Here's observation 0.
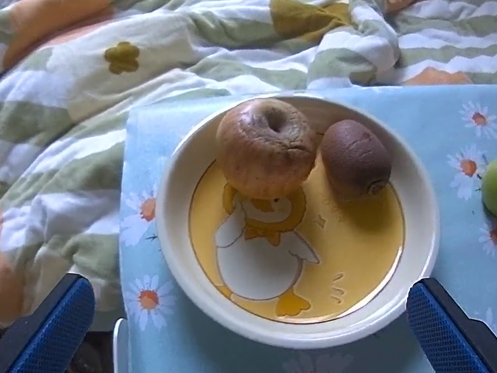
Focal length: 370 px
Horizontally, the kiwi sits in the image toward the right.
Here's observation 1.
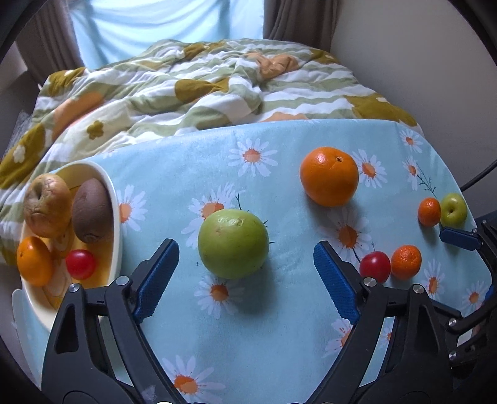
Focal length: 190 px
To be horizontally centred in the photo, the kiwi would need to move right.
